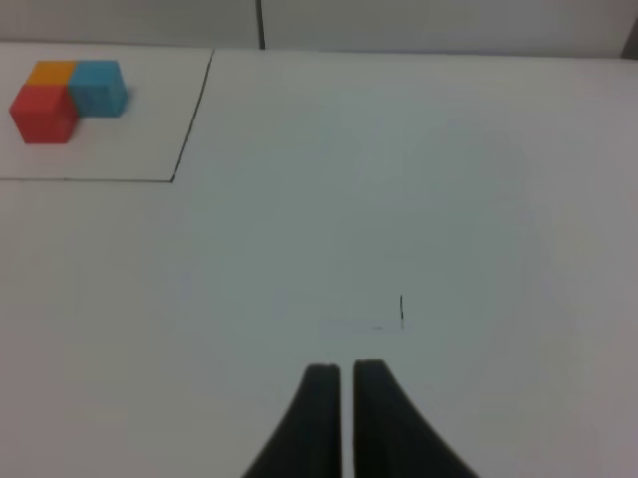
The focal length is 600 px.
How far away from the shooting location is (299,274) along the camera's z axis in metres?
0.471

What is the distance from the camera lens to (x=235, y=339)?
0.433 metres

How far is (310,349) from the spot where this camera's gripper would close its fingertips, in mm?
310

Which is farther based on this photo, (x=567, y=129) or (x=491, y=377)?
(x=567, y=129)

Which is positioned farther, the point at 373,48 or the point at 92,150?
the point at 373,48

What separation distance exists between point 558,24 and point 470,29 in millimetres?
92

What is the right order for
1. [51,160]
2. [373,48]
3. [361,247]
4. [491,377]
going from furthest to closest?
[373,48] > [51,160] > [361,247] > [491,377]

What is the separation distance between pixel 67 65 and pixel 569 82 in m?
0.507

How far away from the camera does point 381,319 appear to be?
441mm

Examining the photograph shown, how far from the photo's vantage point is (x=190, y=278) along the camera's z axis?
1.544 feet

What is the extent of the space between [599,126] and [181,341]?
0.434 m

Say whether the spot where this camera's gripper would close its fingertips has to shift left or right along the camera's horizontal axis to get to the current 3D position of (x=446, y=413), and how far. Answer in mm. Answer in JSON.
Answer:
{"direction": "right", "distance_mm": 79}

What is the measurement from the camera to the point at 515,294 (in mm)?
453

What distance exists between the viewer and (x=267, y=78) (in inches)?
25.78

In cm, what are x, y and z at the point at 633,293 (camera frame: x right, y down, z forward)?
(23.4, 3.7, 44.9)

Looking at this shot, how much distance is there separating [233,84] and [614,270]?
41.3 centimetres

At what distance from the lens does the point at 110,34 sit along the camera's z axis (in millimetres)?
686

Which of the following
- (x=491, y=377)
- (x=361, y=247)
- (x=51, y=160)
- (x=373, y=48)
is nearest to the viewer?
(x=491, y=377)

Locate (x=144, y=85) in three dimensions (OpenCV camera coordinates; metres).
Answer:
(-0.184, -0.168, 0.645)

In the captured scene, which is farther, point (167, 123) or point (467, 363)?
point (167, 123)

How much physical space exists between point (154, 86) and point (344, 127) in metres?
0.213

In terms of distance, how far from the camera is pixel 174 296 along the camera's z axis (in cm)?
45.9

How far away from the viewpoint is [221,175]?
0.549 metres

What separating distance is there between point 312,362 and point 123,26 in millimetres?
468

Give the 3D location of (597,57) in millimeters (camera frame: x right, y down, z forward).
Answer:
(308, -204, 666)

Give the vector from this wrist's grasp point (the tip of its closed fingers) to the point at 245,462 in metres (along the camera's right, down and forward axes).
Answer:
(-0.049, 0.105, 0.254)

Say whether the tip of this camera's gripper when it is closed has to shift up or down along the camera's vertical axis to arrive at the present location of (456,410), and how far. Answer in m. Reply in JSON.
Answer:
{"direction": "down", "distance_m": 0.079}
